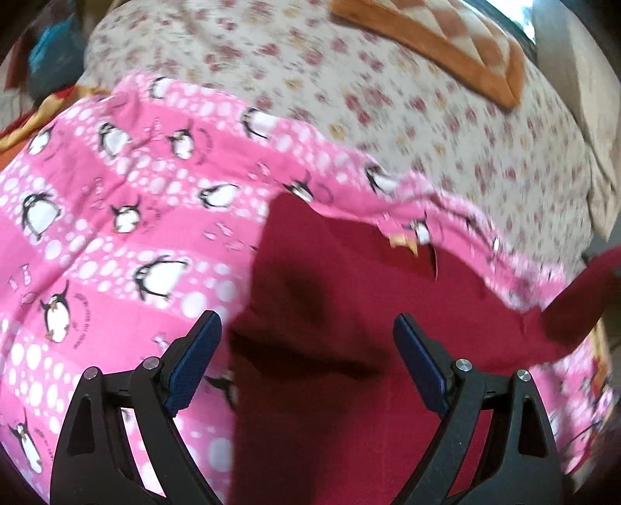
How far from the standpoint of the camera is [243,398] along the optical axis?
0.442 ft

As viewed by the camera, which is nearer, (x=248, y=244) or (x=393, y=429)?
(x=393, y=429)

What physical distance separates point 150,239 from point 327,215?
0.210 meters

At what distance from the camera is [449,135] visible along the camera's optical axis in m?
0.311

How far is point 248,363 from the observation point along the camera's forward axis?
15.2 cm

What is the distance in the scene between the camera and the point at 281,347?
0.513 ft

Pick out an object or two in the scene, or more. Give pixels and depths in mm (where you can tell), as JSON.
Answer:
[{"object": "orange checked cushion", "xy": [446, 42]}, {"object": "pink penguin-print blanket", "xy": [116, 217], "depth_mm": 206}, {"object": "cream floral bedcover", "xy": [427, 116], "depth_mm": 300}, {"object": "sleeve", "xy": [582, 295]}]

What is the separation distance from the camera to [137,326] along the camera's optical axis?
142 millimetres

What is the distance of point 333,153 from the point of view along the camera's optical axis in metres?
0.288

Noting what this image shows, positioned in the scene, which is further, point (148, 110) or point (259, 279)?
point (148, 110)

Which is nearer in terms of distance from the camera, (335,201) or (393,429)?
(393,429)

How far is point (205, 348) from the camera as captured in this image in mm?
91

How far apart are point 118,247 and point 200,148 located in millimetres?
172

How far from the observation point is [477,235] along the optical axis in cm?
34.0

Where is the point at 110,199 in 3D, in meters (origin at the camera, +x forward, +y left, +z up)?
(0.205, 0.231, 0.065)

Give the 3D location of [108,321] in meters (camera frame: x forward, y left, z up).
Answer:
(0.137, 0.159, -0.053)

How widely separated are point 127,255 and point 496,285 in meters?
0.557

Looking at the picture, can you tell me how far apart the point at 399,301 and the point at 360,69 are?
331 mm
